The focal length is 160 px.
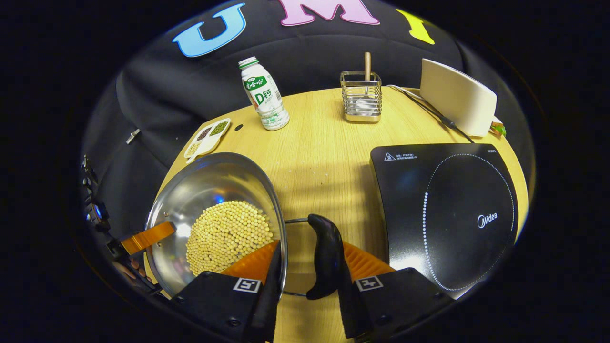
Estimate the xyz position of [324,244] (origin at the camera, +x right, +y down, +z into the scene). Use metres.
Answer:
(0.015, 0.063, 0.112)

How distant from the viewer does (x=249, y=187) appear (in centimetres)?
18.5

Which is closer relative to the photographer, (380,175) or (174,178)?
(380,175)

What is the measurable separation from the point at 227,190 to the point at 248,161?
0.279ft

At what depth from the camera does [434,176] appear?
0.400 ft

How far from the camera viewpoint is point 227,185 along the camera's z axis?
0.664 ft

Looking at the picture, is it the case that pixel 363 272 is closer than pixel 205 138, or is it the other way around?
pixel 363 272

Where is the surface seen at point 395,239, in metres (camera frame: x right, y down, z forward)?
(0.075, 0.061, 0.102)

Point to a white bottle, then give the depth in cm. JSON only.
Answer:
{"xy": [263, 94], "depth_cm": 24.8}

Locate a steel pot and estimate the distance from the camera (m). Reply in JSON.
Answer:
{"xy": [209, 186], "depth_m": 0.206}

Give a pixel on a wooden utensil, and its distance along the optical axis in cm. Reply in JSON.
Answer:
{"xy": [367, 66], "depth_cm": 22.7}

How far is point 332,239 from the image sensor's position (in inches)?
4.52

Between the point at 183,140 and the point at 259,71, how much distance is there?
0.653 m

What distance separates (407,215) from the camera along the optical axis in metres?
0.110

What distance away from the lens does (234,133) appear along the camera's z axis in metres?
0.373

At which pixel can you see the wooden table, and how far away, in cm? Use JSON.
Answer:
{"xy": [323, 157], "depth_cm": 24.4}

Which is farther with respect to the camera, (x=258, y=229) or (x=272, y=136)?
(x=272, y=136)

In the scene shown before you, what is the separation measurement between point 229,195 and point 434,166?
0.279 m

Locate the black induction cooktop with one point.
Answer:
(448,209)

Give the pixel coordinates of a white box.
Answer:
(457, 97)

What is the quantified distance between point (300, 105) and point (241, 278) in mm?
429

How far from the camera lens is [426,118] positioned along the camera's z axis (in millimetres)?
245

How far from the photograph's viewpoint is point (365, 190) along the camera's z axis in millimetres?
191
